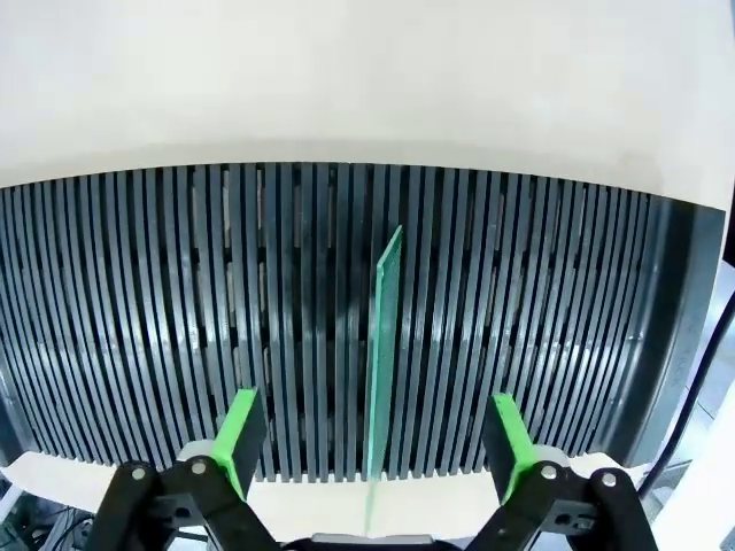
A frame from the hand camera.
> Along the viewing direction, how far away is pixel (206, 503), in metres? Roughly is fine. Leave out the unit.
0.08
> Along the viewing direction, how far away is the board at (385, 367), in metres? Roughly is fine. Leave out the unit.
0.21
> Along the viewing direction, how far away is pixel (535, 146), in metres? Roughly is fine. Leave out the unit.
0.20
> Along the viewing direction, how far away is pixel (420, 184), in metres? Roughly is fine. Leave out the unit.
0.18
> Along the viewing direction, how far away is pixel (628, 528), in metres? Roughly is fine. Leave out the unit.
0.07
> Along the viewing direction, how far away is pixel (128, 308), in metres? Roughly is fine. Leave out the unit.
0.19
